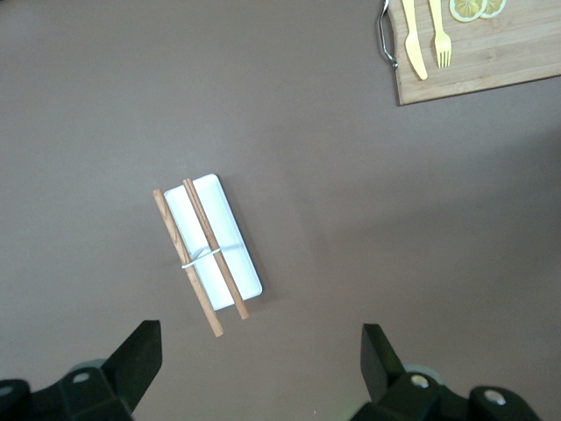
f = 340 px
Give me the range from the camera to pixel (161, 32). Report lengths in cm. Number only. 58.6
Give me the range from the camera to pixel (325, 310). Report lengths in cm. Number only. 64.9
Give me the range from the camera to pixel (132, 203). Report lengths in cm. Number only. 62.6
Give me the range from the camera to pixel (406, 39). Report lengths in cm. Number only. 56.8
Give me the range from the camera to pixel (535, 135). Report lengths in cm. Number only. 60.1
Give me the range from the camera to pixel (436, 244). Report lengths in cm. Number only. 62.9
